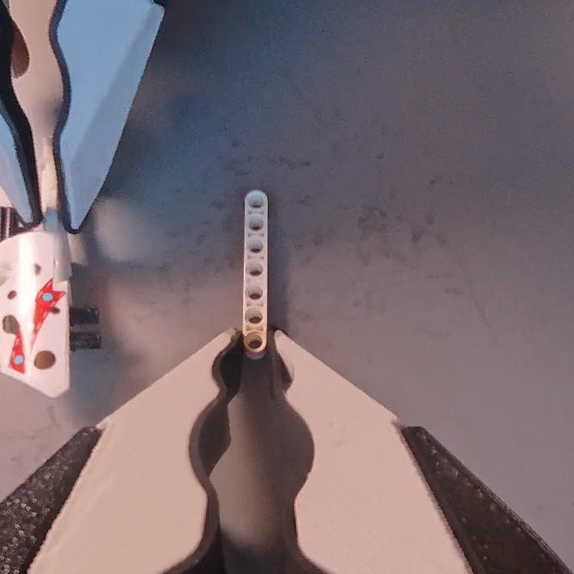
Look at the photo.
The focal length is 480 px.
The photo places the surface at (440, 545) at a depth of 6.7 cm.
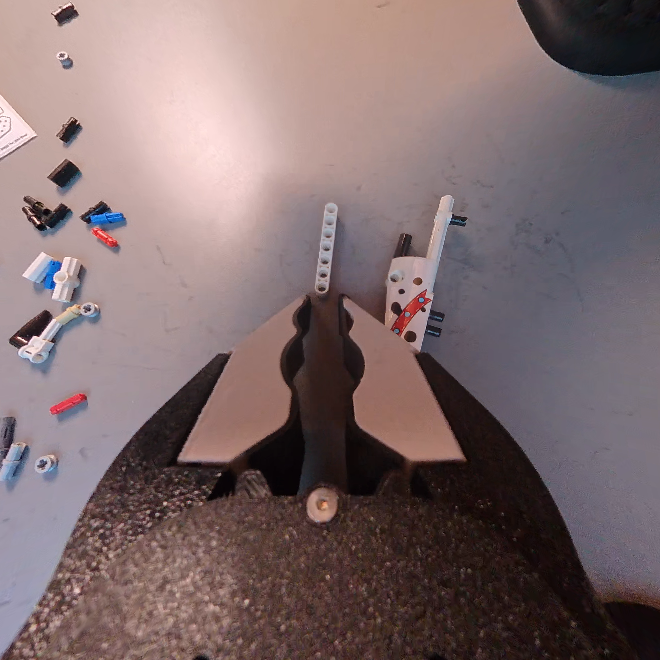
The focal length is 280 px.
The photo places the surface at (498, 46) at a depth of 19.6 cm.
